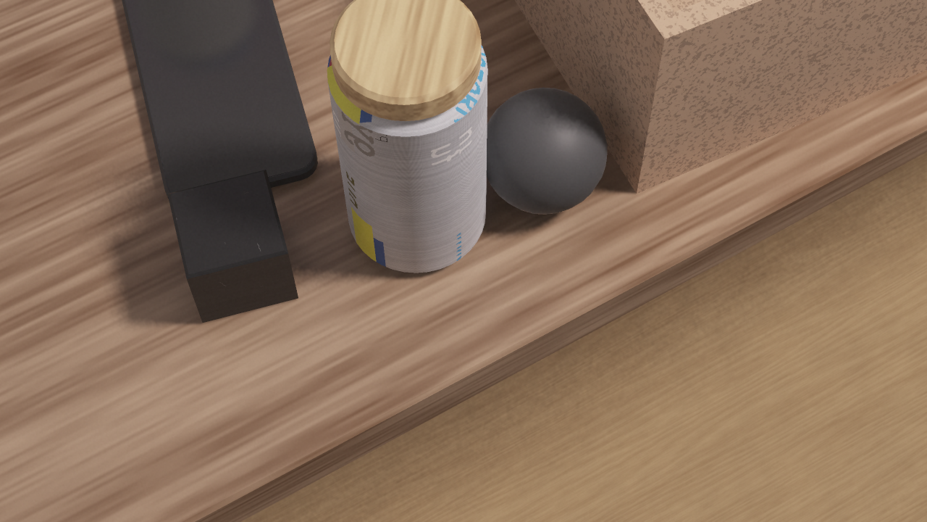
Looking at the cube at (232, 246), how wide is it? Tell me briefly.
Probably around 0.044 metres.
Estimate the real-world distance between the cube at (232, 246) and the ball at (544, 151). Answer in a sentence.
They're about 0.143 metres apart.
